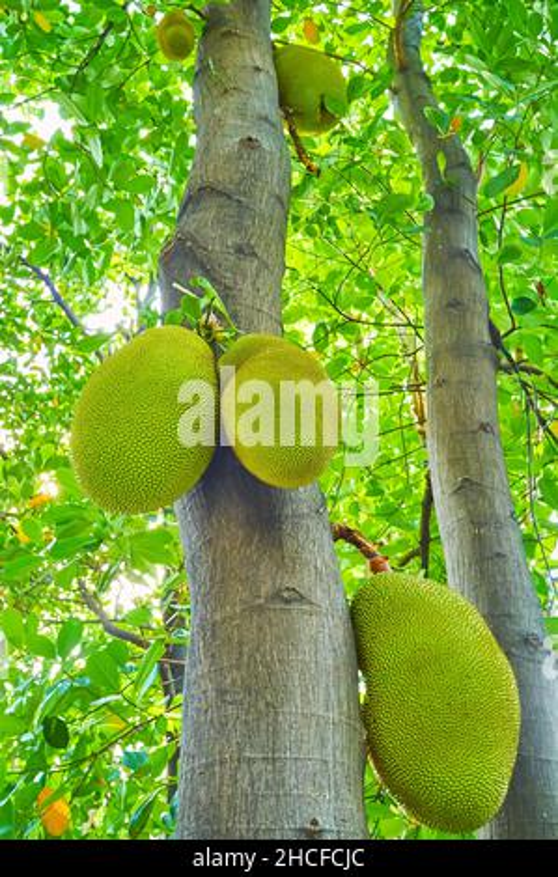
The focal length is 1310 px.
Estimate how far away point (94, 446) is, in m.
2.113
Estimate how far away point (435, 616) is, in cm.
220.2
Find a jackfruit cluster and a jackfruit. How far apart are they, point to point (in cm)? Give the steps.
Jackfruit cluster: pixel (181, 417), depth ≈ 208.8 cm
Jackfruit: pixel (435, 702), depth ≈ 208.2 cm
Gap in the image plane ≈ 60.8 cm
Depth gap = 208.8 - 208.2 = 0.6 cm
Straight-line distance = √(gap in the image plane² + depth gap²) = √(60.8² + 0.6²) = 60.8 cm
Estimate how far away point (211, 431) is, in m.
2.091
